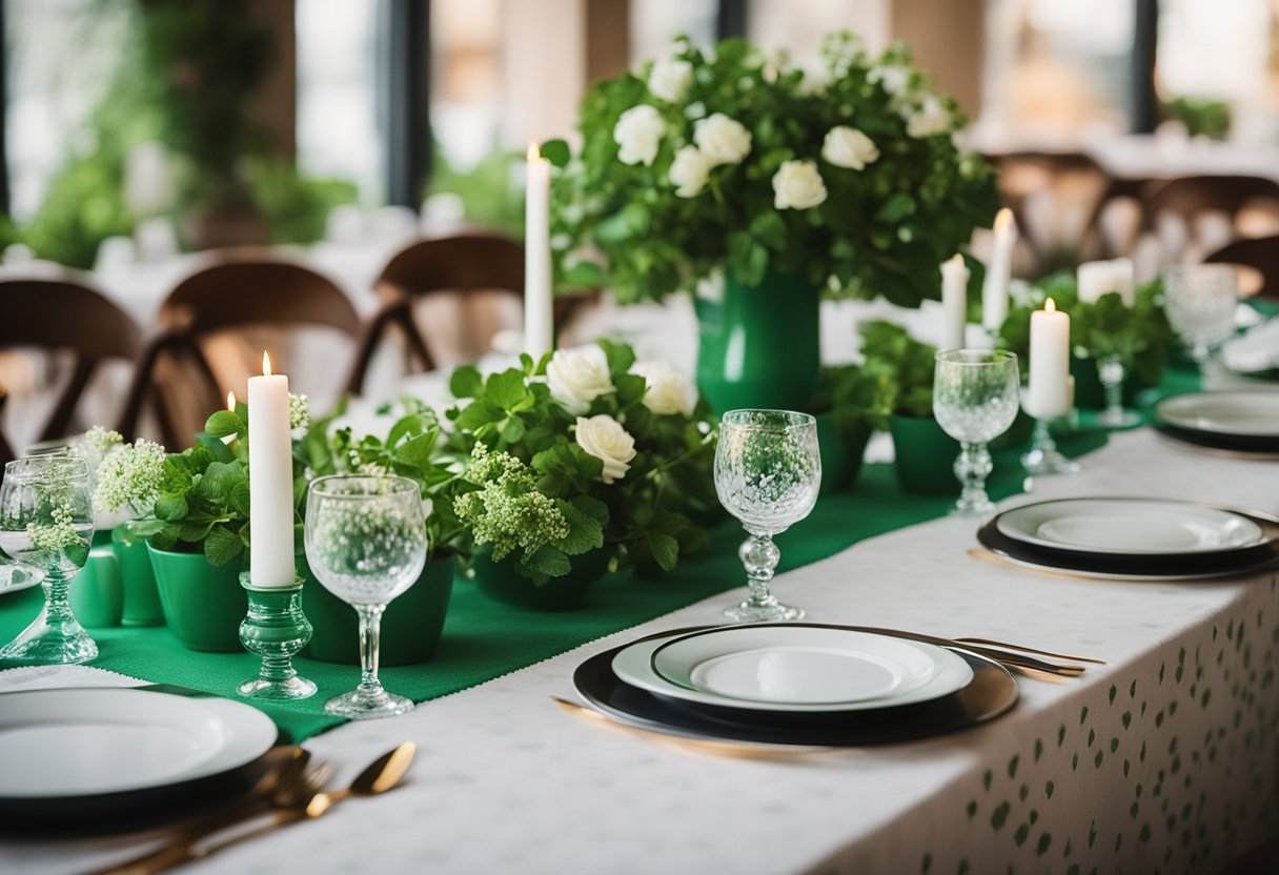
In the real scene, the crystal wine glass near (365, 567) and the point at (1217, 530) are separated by 0.94 m, point to point.
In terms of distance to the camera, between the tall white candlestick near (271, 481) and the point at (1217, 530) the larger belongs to the point at (1217, 530).
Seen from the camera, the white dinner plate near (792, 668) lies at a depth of 1.91 m.
